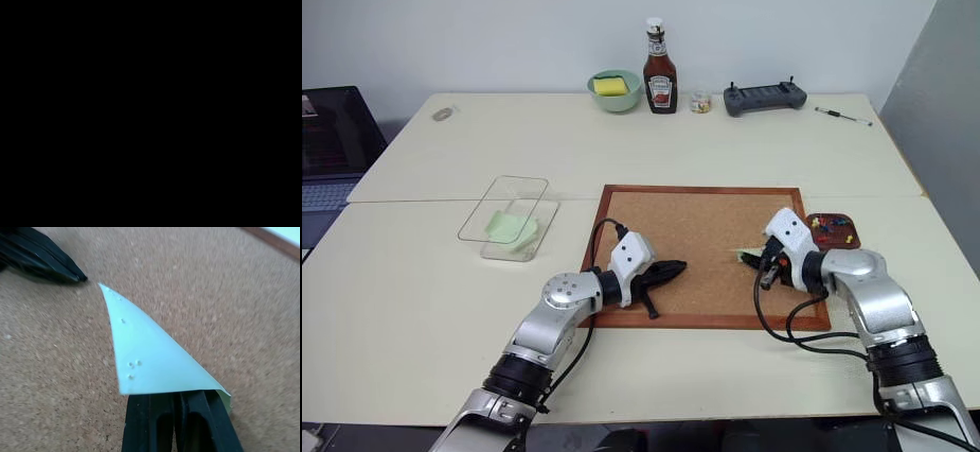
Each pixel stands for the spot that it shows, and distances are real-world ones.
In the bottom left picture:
distance from pixel (90, 369) to pixel (81, 408)? Reply in plain English.
Around 2.4cm.

distance from pixel (270, 376) to pixel (226, 246)? Reply in plain English.
Around 13.1cm.

distance from pixel (203, 313) to pixel (186, 329)? Reply in plain English.
Around 2.0cm.

When you look at this picture and think about how far things are from the camera, which would you say is nearer, pixel (203, 313) or pixel (90, 369)? Reply in plain English.
Looks like pixel (90, 369).

What's the camera's distance to pixel (226, 246)? Reply in plain English.
It's roughly 17.8cm from the lens.

Tell me if pixel (186, 329) is beyond 8cm from the camera. Reply YES or NO.
YES.

Which has more distance from the camera: pixel (72, 314) or pixel (270, 376)? Reply in plain English.
My answer is pixel (72, 314).

